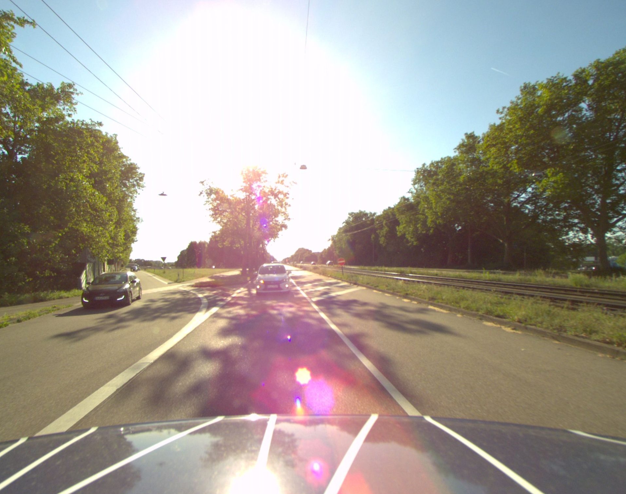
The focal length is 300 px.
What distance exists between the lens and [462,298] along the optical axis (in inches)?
392

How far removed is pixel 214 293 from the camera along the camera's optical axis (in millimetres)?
16166

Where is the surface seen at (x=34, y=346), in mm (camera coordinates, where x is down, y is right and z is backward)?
(2233, -6250, -5796)

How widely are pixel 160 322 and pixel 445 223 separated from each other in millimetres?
44513

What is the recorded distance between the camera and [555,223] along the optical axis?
33.3 m

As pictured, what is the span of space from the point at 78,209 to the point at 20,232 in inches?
271

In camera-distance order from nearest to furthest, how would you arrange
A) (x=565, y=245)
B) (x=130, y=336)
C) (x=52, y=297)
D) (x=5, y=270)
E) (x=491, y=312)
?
(x=130, y=336), (x=491, y=312), (x=52, y=297), (x=5, y=270), (x=565, y=245)

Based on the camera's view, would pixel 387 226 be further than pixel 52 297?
Yes

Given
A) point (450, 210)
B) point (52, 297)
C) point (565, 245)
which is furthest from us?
point (450, 210)

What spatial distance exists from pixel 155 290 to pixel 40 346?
52.3ft

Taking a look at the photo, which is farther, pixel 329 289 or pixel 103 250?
pixel 103 250

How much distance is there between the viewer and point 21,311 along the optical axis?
36.3 ft

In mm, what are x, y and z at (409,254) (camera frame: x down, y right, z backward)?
(1681, 19644, -66156)

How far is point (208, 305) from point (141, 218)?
63.2 m

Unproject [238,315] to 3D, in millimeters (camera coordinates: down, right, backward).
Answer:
(2227, -2459, -9296)

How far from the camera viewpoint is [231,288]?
1866cm

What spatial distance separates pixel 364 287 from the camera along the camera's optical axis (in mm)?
16613

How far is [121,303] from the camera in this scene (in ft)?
36.8

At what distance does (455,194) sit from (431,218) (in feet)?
22.2

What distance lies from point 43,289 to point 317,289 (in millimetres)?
17959

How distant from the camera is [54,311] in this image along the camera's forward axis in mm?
10466

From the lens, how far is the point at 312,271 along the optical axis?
4109cm
